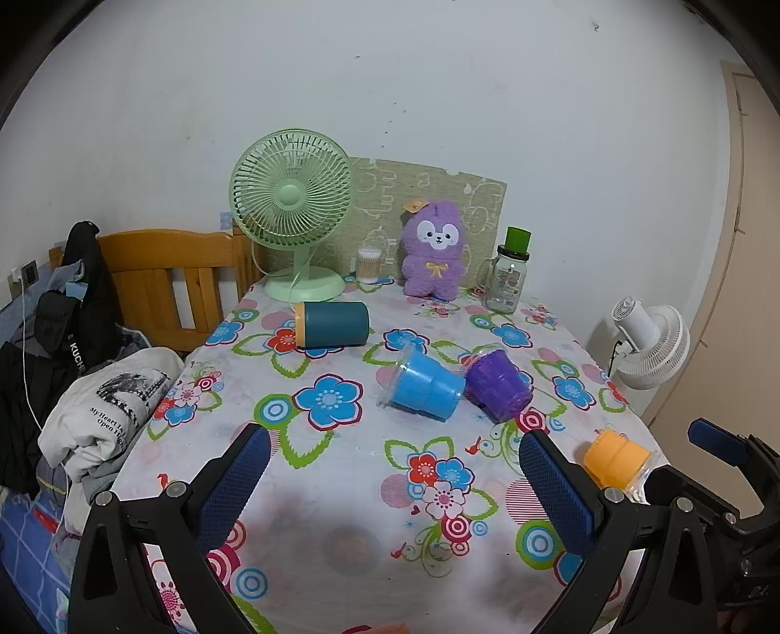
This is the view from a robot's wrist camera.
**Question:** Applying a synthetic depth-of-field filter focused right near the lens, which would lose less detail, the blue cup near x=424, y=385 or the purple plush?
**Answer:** The blue cup

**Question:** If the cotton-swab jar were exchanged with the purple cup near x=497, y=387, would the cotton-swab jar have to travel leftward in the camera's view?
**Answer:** No

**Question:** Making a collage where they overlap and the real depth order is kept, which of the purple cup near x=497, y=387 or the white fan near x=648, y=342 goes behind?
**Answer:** The white fan

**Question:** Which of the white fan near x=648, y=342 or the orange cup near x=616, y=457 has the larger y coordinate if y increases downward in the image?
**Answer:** The orange cup

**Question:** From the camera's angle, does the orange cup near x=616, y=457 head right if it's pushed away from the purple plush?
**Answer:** Yes

